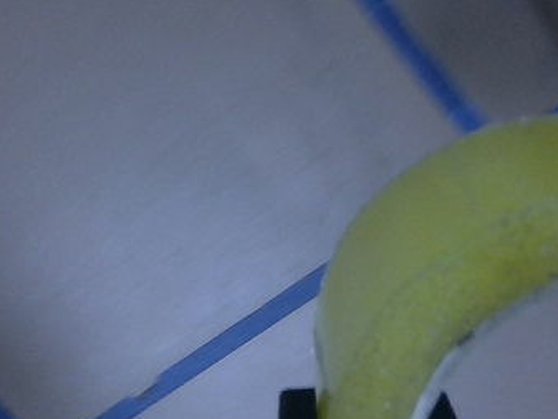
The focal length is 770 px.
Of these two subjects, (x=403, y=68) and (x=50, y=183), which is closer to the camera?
(x=403, y=68)

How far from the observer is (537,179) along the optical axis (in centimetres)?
12.0

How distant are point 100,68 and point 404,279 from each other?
197 mm

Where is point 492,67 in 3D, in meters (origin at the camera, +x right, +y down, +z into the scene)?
(0.079, -0.053, 0.280)

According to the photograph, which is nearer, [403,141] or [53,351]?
[403,141]

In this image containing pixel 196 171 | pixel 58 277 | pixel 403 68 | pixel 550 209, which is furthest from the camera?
pixel 58 277

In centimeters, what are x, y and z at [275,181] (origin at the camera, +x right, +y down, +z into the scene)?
(-0.1, -1.1, 30.2)

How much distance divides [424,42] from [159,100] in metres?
0.10

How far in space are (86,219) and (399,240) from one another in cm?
20.5

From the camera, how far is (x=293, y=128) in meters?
0.29

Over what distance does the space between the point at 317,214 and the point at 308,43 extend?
68 mm

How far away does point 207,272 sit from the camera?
319mm

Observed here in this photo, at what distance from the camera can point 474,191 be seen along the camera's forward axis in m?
0.12

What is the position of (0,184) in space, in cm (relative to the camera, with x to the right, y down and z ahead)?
(-11.0, -1.0, 30.9)

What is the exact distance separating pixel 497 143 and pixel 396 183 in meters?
0.02

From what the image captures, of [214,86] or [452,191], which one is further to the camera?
[214,86]

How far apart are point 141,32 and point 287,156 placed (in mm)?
72

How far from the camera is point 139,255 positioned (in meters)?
0.32

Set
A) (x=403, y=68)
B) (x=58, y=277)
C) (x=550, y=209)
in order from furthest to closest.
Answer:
(x=58, y=277)
(x=403, y=68)
(x=550, y=209)

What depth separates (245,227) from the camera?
0.31m

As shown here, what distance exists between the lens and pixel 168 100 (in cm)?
29.1

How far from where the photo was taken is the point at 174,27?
281mm

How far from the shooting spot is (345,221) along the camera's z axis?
307 mm
